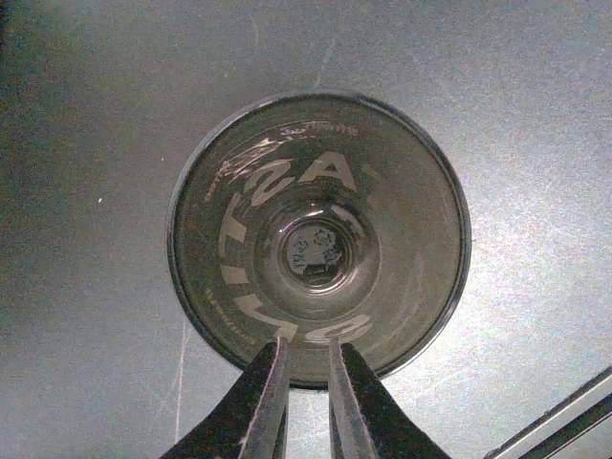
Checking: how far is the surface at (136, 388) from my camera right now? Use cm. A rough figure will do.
Looks like 24 centimeters.
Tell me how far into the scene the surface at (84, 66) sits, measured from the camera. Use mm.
206 millimeters or so.
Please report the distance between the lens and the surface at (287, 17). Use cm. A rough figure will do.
Maybe 19 centimeters.
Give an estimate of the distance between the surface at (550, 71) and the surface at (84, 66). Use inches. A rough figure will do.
I'd say 10 inches.
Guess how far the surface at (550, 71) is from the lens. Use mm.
Estimated at 176 millimeters.
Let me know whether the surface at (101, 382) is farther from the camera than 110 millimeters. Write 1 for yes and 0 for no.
1
